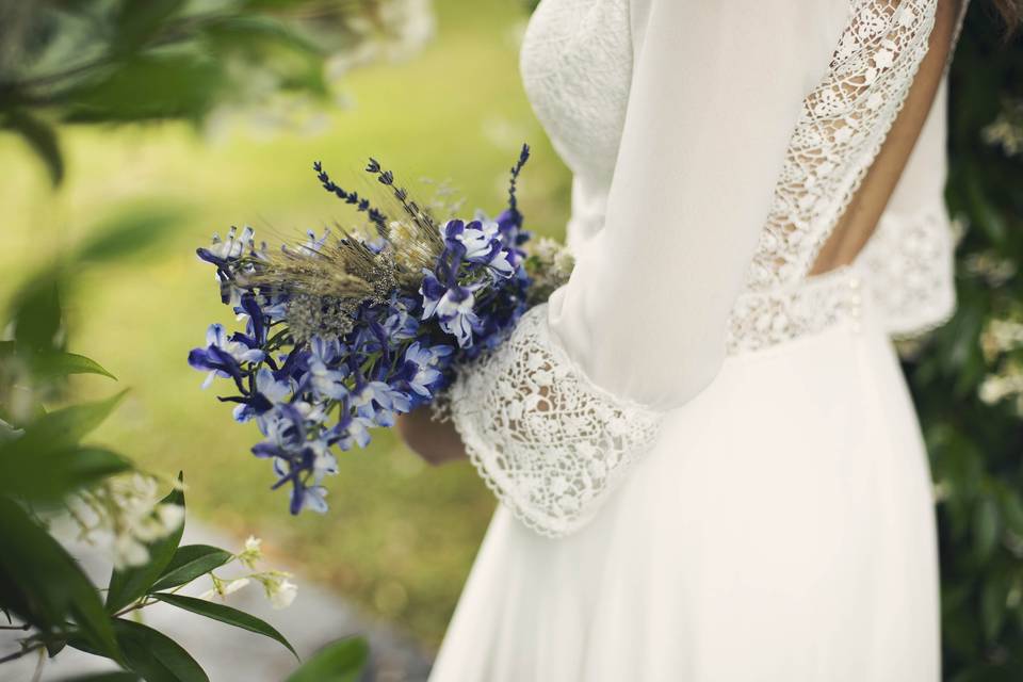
viewer distance to the lace cuff ... 0.994 m
the bridal bouquet distance to camera ... 0.905 m
the point at (751, 358) or the point at (691, 214) farther away ... the point at (751, 358)
the point at (888, 476) z distance from camera ... 1.149 m
the point at (885, 573) depth from viewpoint ... 1.132 m
